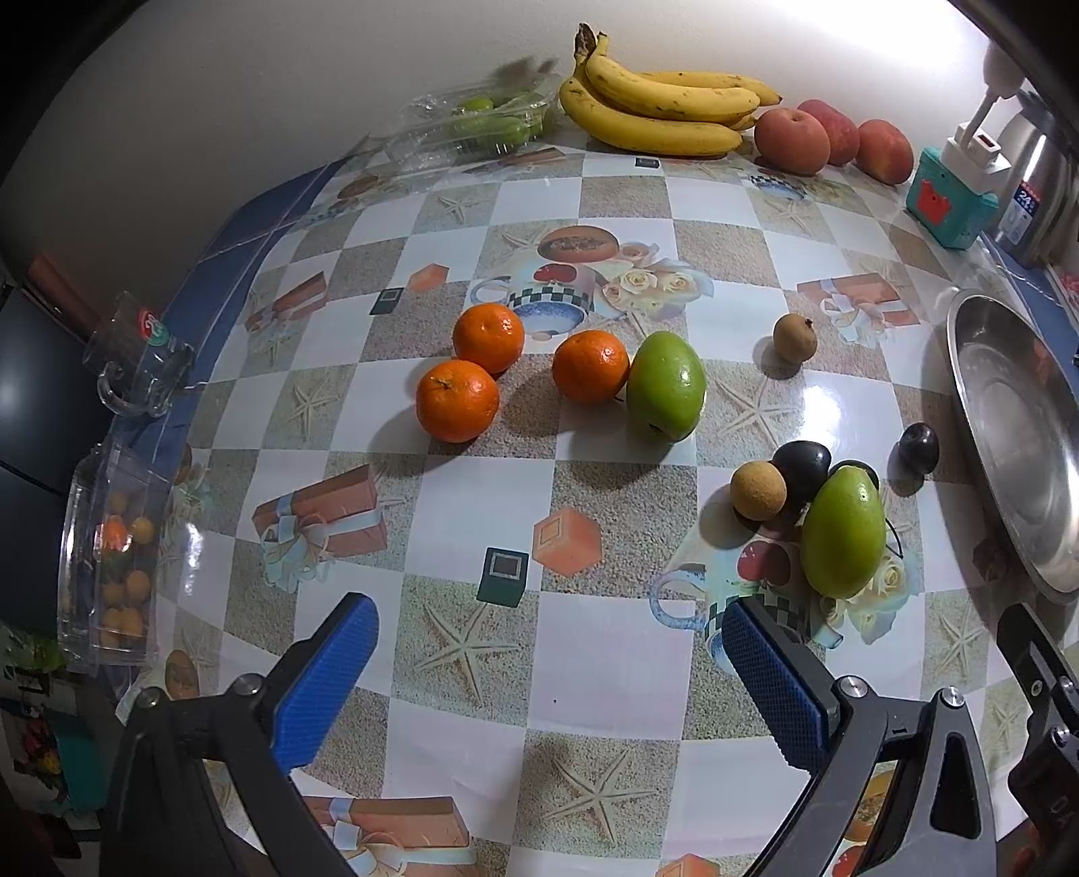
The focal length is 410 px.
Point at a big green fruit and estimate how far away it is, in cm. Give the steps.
Pixel: (665, 388)
Edge pixels: (628, 375), (704, 396)
Apparent size = √((704 − 628)² + (396 − 375)²) = 79 px
Physical size ≈ 3.3 cm
Distance from the camera = focal length × physical size / apparent size = 410 × 3.3 / 79 = 17.1 cm
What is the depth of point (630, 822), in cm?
12.9
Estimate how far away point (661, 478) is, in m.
0.182
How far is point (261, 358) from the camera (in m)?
0.260
